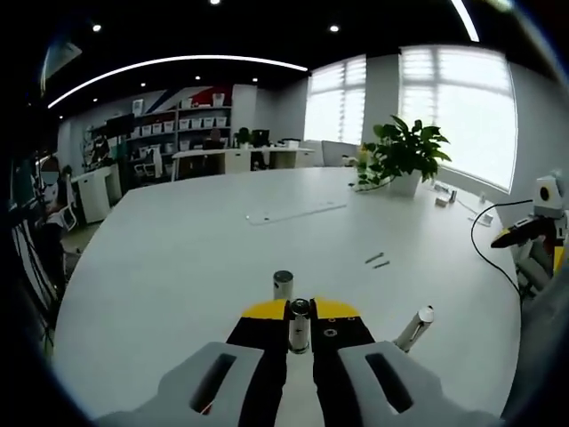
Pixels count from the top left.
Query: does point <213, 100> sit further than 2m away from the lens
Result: yes
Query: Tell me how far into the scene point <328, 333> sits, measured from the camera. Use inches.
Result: 2.7in
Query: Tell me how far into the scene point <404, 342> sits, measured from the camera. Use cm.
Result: 13.3cm
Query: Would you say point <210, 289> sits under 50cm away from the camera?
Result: yes
